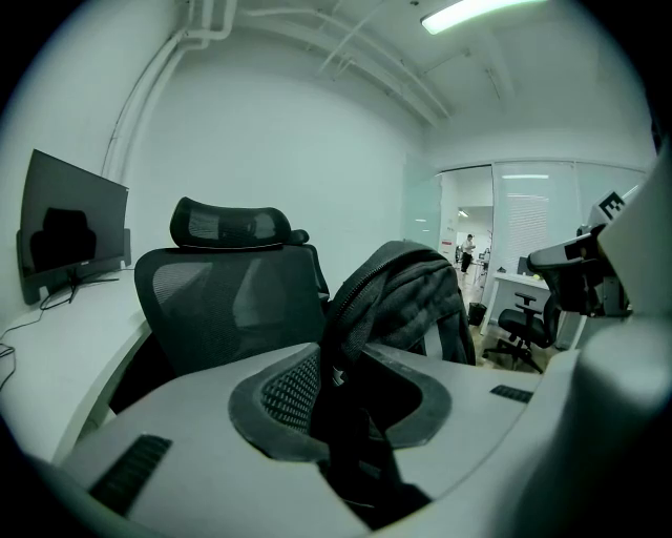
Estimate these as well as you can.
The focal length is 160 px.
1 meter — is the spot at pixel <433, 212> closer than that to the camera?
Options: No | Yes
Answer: No
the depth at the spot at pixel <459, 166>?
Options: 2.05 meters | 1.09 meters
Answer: 2.05 meters
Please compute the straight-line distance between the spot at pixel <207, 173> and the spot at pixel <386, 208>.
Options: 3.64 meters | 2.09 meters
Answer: 2.09 meters
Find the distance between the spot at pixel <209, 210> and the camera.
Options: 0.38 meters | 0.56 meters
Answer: 0.38 meters
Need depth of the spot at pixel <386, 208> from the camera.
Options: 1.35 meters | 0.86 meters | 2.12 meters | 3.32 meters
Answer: 2.12 meters
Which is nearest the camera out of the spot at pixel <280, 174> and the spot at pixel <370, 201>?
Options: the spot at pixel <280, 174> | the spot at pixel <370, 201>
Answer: the spot at pixel <280, 174>
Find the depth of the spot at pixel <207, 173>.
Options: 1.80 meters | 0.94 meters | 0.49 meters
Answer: 0.94 meters
